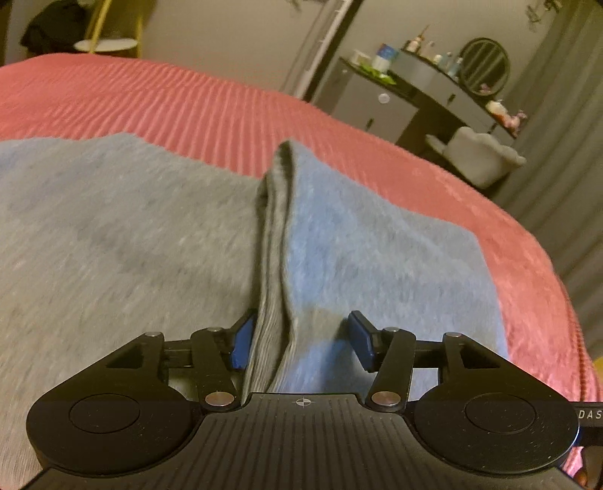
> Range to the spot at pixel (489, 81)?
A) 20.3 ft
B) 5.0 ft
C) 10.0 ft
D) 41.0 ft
B
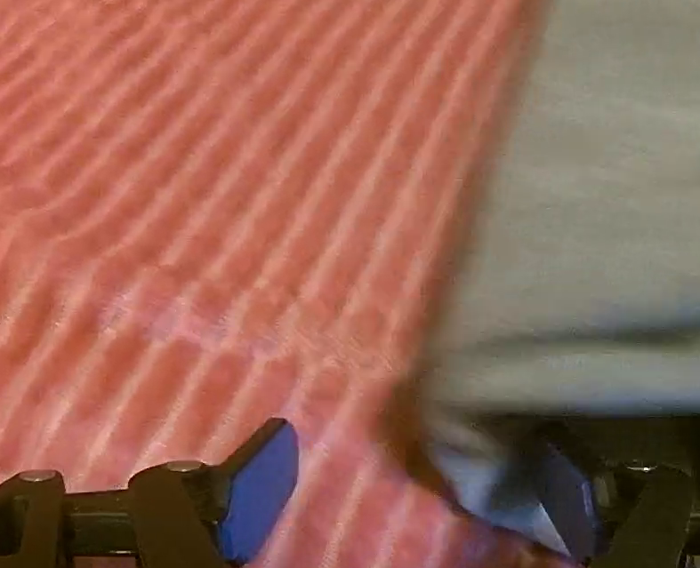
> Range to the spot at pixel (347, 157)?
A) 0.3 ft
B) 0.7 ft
B
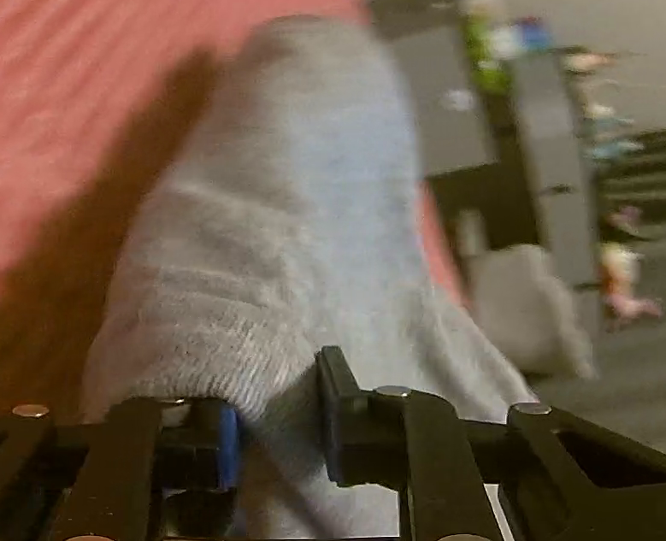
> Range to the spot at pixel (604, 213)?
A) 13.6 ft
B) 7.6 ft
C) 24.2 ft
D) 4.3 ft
B
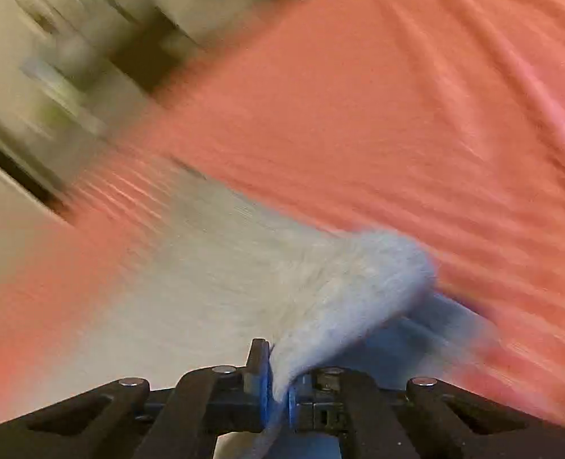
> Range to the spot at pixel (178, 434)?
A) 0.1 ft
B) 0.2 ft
B
